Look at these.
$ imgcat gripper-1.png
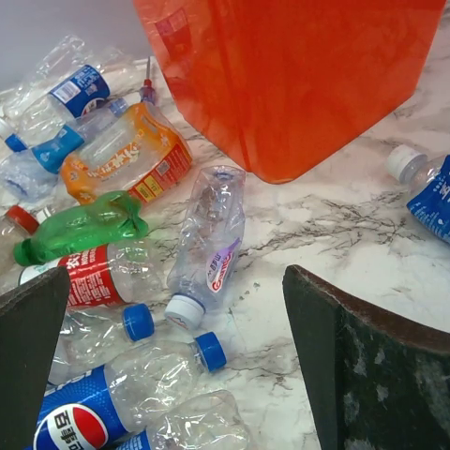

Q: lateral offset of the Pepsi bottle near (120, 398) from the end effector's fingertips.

left by 45mm

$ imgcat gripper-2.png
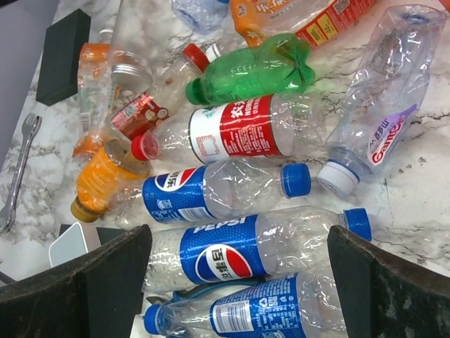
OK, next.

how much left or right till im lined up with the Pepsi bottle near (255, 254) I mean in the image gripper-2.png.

right by 11mm

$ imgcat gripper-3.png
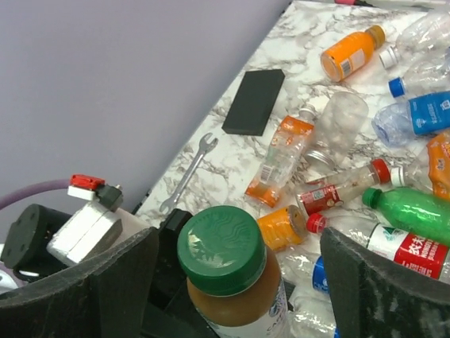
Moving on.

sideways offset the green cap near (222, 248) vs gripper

left by 7mm

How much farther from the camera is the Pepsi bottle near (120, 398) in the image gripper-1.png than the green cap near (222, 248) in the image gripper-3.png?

130mm

